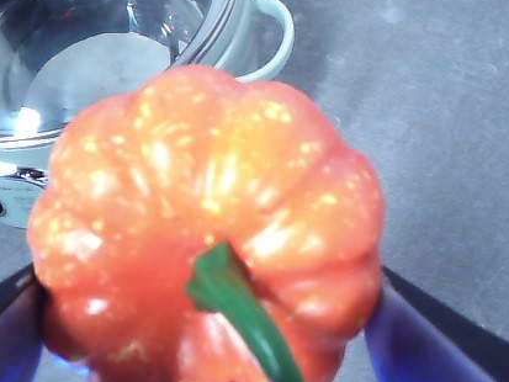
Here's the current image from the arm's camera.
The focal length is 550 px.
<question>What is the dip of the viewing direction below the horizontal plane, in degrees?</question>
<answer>65 deg</answer>
